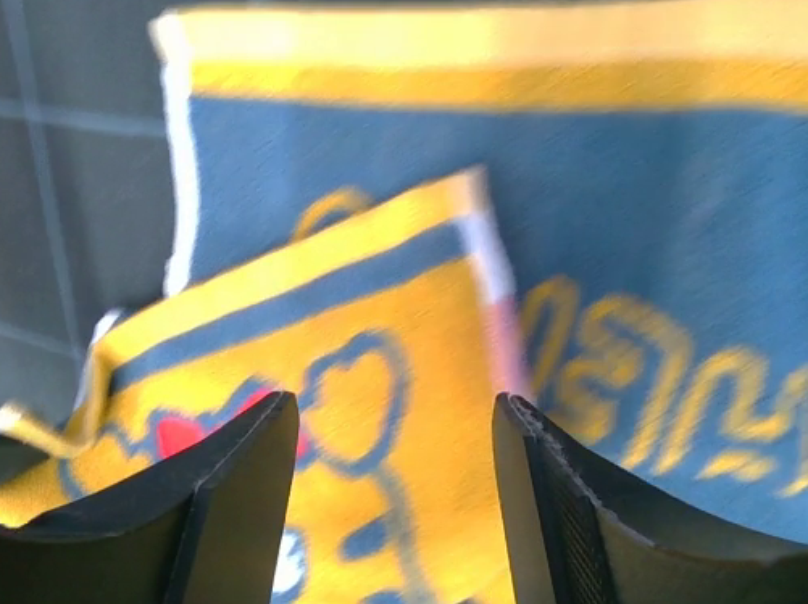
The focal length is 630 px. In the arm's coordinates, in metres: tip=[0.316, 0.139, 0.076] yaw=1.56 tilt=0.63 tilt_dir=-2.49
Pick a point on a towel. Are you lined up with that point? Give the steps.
Towel: pixel (381, 314)
Where the gripper would land if lowered straight down: (454, 339)
Gap right in the image ≈ -0.025 m
Gap up in the image ≈ 0.003 m
Image right, in the arm's axes = (cos(yaw), sin(yaw)) = (cos(1.56), sin(1.56)) = (0.011, 1.000)
Image up, in the arm's axes = (-sin(yaw), cos(yaw)) = (-1.000, 0.011)
Move = gap right * image right + gap up * image up = -0.025 * (0.011, 1.000) + 0.003 * (-1.000, 0.011) = (-0.003, -0.025) m
Target = tip + move = (0.316, 0.139) + (-0.003, -0.025) = (0.313, 0.114) m
Length of the move = sqrt((-0.003)^2 + (-0.025)^2) = 0.025 m
Lined up (within 0.02 m)? 0.025 >= 0.02, so no
